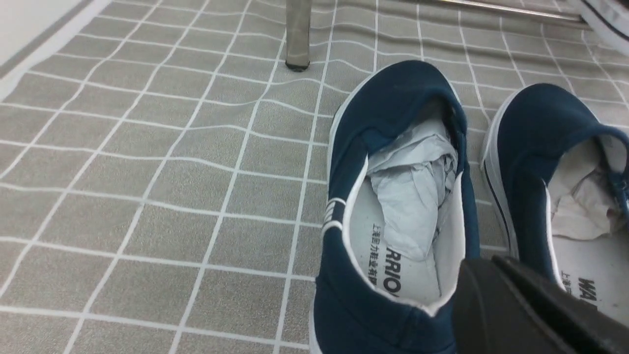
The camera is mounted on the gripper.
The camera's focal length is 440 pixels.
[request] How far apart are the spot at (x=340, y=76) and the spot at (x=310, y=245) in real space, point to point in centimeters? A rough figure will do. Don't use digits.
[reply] Nineteen centimetres
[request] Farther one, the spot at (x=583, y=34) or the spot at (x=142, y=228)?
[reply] The spot at (x=583, y=34)
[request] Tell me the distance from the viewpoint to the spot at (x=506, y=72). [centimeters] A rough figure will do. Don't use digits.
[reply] Forty-four centimetres
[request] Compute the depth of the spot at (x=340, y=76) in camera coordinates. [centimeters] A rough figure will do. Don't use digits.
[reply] Forty centimetres
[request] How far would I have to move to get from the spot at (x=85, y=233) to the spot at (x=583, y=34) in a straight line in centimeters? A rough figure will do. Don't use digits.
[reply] Fifty-five centimetres
